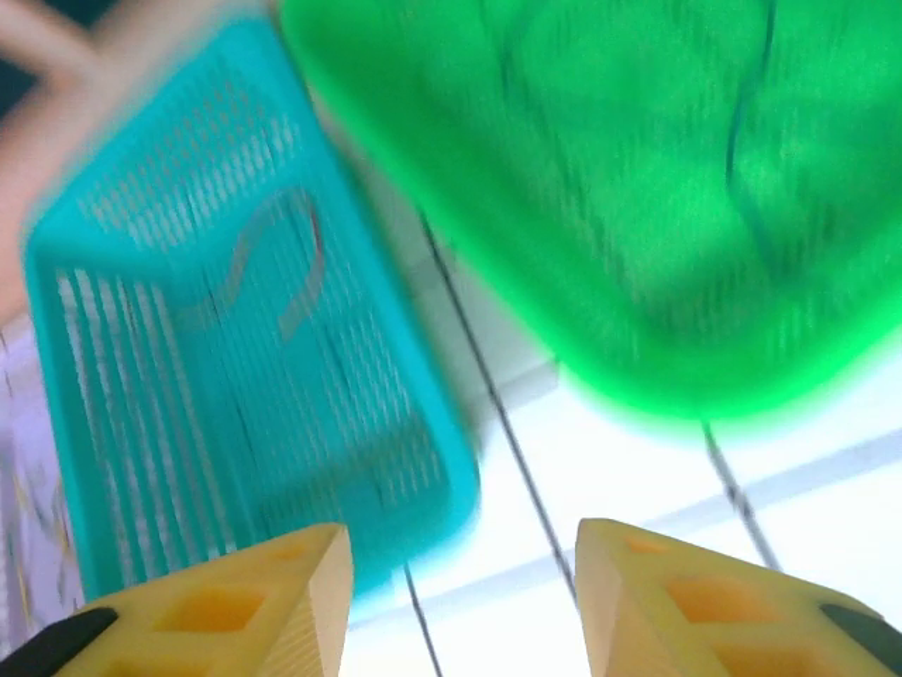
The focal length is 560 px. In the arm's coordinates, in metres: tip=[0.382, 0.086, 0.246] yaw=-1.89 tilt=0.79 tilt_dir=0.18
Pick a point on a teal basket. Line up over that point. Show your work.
Teal basket: at (169, 423)
Spot straight below the gripper: (653, 488)
Gap right in the image ≈ -0.333 m
Gap up in the image ≈ 0.047 m
Image right, in the arm's axes = (cos(yaw), sin(yaw)) = (cos(-1.89), sin(-1.89)) = (-0.314, -0.949)
Image up, in the arm's axes = (-sin(yaw), cos(yaw)) = (0.949, -0.314)
Move = gap right * image right + gap up * image up = -0.333 * (-0.314, -0.949) + 0.047 * (0.949, -0.314) = (0.149, 0.301) m
New position = tip + move = (0.382, 0.086) + (0.149, 0.301) = (0.531, 0.387) m
Length of the move = sqrt(0.149^2 + 0.301^2) = 0.336 m
Lined up before the move (within 0.02 m)? 0.336 >= 0.02, so no
